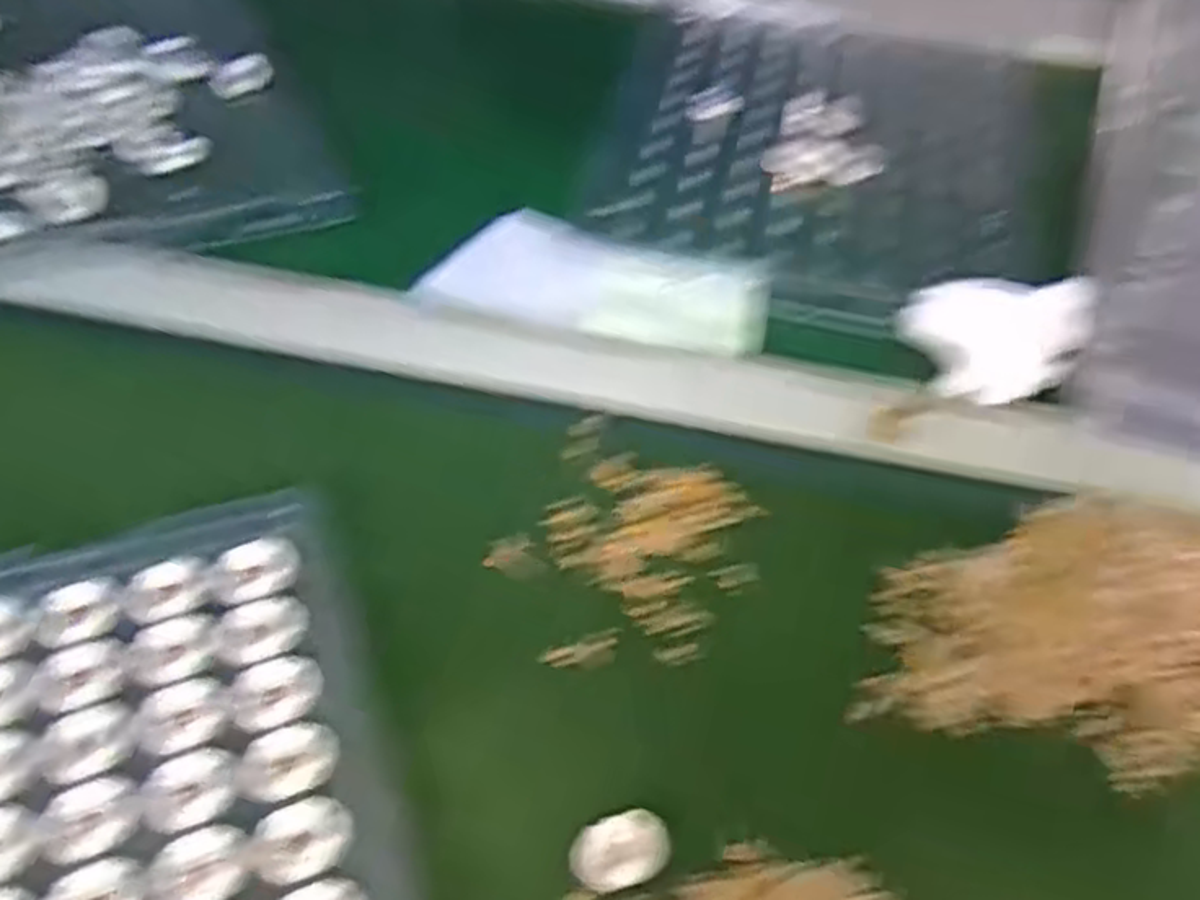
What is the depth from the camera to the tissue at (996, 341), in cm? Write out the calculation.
Edge pixels: (895, 332), (1093, 330)
True size across the line of sight ≈ 9.7 cm
Apparent size = sqrt((1093 - 895)^2 + (332 - 330)^2) = 198 px
Focal length ≈ 1120 px
Depth = focal length * true size / apparent size = 1120 * 9.7 / 198 = 54.9 cm
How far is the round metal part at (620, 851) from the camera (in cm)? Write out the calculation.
Edge pixels: (568, 866), (670, 836)
True size across the line of sight ≈ 3.5 cm
Apparent size = sqrt((670 - 568)^2 + (866 - 836)^2) = 106 px
Depth = focal length * true size / apparent size = 1120 * 3.5 / 106 = 37.0 cm
